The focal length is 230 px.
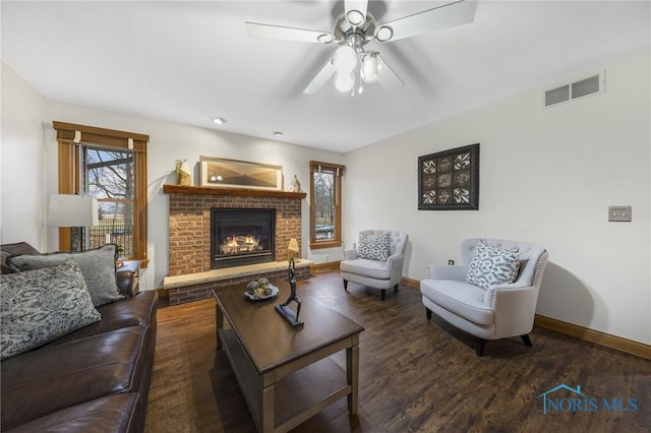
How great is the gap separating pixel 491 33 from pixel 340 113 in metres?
1.66

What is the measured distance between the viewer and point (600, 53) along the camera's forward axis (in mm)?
1891

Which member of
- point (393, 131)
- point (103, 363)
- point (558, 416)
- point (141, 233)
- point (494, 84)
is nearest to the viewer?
point (103, 363)

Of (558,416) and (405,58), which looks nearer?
(558,416)

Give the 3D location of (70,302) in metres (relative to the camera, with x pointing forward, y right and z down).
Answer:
(1.28, -1.41, 0.48)

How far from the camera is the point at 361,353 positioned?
191 centimetres

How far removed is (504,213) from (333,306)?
225 cm

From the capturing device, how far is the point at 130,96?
99.0 inches

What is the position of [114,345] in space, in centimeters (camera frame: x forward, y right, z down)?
(119, -108, 66)

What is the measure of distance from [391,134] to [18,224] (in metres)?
4.47

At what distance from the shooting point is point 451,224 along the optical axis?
3.13 metres

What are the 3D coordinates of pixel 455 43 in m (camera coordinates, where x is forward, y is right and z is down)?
(1.74, 0.97, -1.30)

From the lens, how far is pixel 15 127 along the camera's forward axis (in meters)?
2.10

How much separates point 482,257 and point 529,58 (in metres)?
1.76

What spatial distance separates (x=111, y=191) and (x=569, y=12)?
15.1ft

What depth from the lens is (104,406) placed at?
0.84 metres

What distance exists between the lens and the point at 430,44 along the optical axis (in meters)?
1.75

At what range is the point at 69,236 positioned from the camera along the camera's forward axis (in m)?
2.66

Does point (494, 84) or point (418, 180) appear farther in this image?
point (418, 180)

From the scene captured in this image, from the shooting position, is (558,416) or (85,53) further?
(85,53)

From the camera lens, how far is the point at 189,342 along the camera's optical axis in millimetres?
2055

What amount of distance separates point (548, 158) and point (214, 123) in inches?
158

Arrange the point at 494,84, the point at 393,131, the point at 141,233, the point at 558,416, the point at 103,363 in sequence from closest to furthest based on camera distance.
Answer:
the point at 103,363 < the point at 558,416 < the point at 494,84 < the point at 141,233 < the point at 393,131
